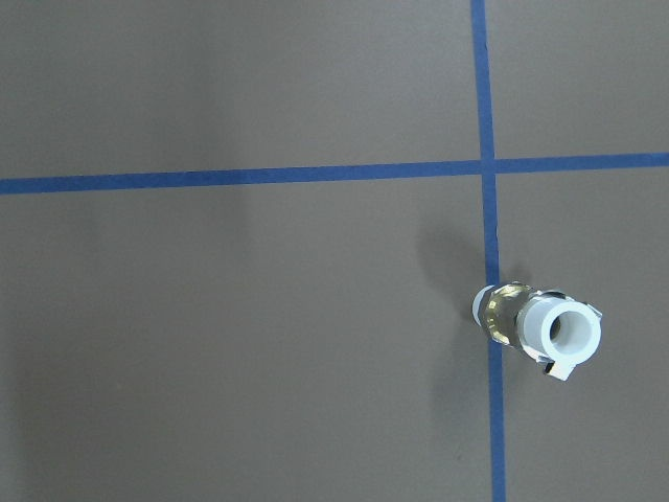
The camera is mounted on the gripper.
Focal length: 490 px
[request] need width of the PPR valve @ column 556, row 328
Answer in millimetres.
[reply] Something like 40 mm.
